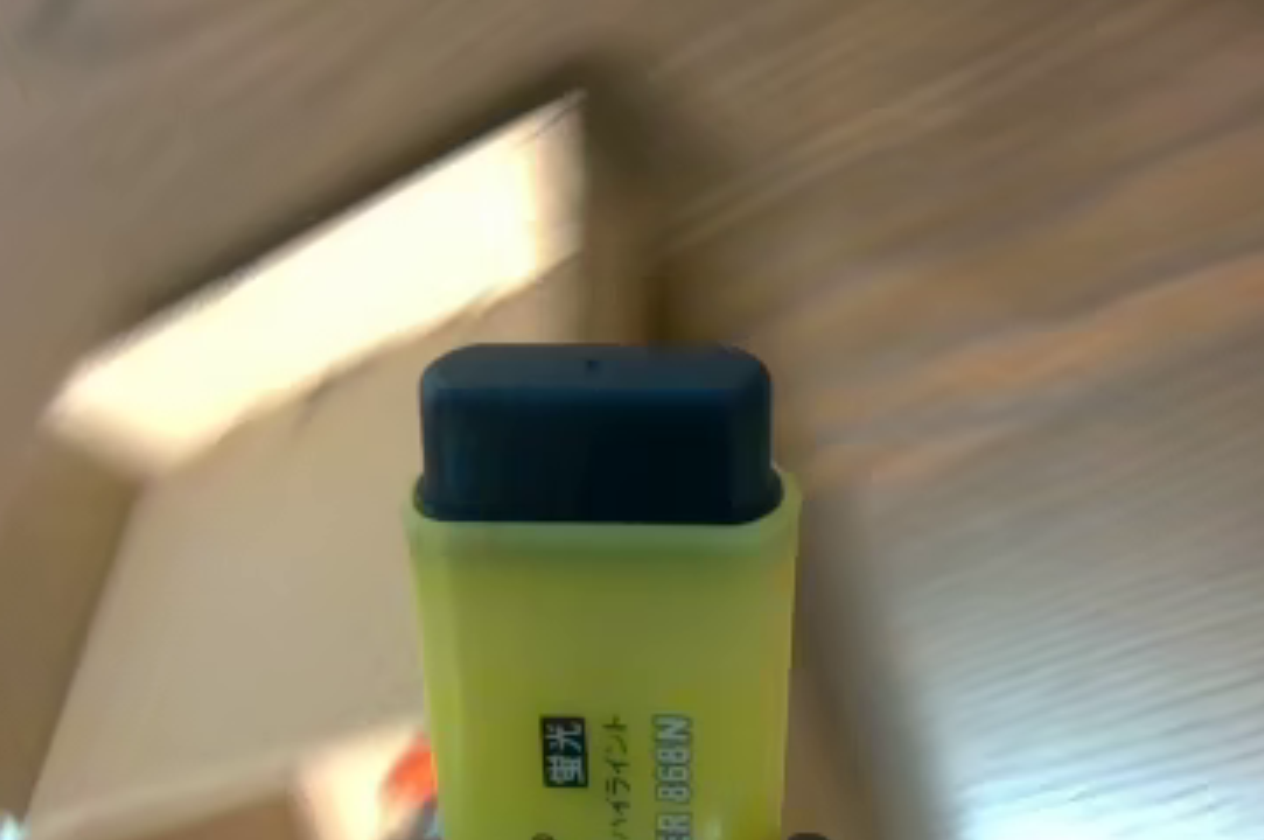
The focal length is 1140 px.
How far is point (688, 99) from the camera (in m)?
0.30
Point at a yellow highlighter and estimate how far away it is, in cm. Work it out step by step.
Position in the image: (603, 498)
Opposite edges: (435, 745), (782, 745)
Apparent size = 782 - 435 = 347 px
True size ≈ 2.3 cm
Distance from the camera = focal length * true size / apparent size = 1140 * 2.3 / 347 = 7.6 cm
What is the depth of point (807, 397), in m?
0.30
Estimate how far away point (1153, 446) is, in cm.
27.1
